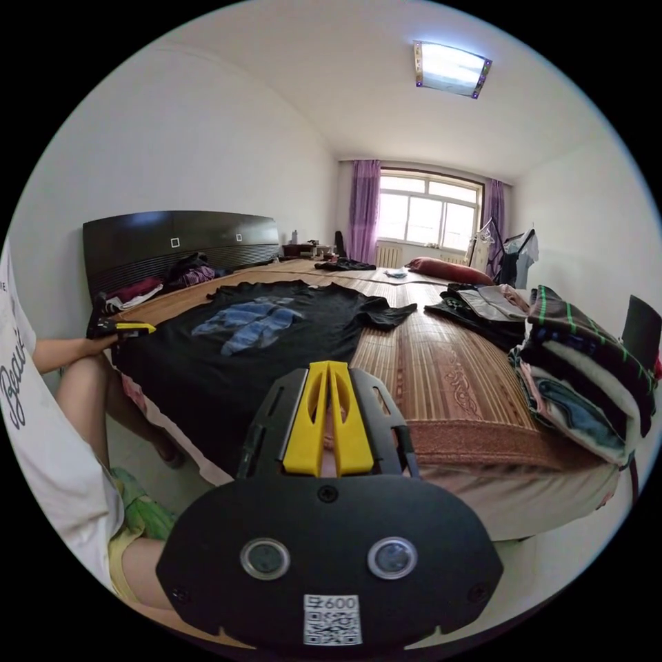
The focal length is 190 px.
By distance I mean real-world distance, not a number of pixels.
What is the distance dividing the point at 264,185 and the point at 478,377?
319.9cm

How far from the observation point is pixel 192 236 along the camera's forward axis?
1.44 m

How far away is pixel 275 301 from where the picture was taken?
86.0 cm

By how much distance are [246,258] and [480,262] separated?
14.511ft

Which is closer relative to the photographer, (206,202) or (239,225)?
(206,202)

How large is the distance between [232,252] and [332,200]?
364.7 cm

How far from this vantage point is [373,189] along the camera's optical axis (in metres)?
4.20

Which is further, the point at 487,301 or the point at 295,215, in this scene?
the point at 295,215

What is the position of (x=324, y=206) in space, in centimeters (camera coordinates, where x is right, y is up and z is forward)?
(-11.6, 314.5, 400.0)

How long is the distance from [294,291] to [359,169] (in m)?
5.38

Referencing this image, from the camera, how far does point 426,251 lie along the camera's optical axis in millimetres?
4619

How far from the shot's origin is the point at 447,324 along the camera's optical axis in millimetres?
606

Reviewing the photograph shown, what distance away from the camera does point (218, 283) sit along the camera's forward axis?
1188 mm

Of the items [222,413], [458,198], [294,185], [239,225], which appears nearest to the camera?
[222,413]

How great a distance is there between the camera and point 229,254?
6.351ft

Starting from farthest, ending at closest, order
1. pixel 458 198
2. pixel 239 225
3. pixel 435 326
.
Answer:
pixel 458 198 → pixel 239 225 → pixel 435 326

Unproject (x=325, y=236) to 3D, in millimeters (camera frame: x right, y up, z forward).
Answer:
(-102, 2479, 4352)

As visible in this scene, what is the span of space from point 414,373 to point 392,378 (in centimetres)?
4.9

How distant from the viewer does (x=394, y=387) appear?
0.37 meters

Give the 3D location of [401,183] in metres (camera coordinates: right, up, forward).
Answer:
(1.987, 4.266, 4.088)

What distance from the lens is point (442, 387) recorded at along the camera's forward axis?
32.2 cm

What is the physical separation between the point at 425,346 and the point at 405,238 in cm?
540.0

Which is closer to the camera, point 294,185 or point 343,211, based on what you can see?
point 294,185
